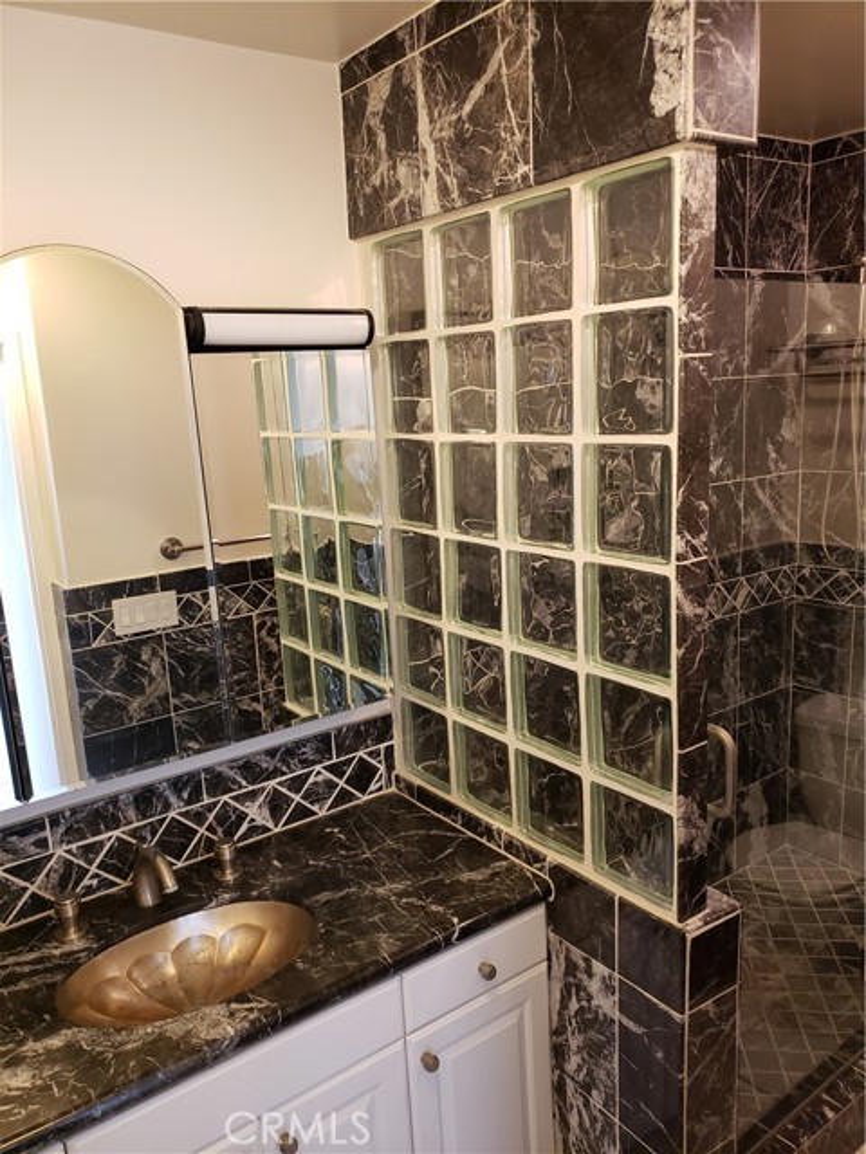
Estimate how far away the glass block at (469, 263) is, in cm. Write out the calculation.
Endpoints: (464, 219), (469, 325)
Actual size ≈ 20.2 cm
Apparent size = √((469 − 464)² + (325 − 219)²) = 106 px
Focal length ≈ 870 px
Distance from the camera = focal length × actual size ÷ apparent size = 870 × 20.2 ÷ 106 = 165.8 cm
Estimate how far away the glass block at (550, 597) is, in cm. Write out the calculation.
Endpoints: (546, 556), (548, 646)
Actual size ≈ 16.7 cm
Apparent size = √((548 − 546)² + (646 − 556)²) = 90 px
Distance from the camera = focal length × actual size ÷ apparent size = 870 × 16.7 ÷ 90 = 161.4 cm
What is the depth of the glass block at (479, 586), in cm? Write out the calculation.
Endpoints: (479, 544), (479, 627)
Actual size ≈ 17.2 cm
Apparent size = 627 − 544 = 83 px
Distance from the camera = focal length × actual size ÷ apparent size = 870 × 17.2 ÷ 83 = 180.3 cm
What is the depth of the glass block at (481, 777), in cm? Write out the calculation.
Endpoints: (458, 727), (509, 816)
Actual size ≈ 22.2 cm
Apparent size = √((509 − 458)² + (816 − 727)²) = 103 px
Distance from the camera = focal length × actual size ÷ apparent size = 870 × 22.2 ÷ 103 = 187.5 cm
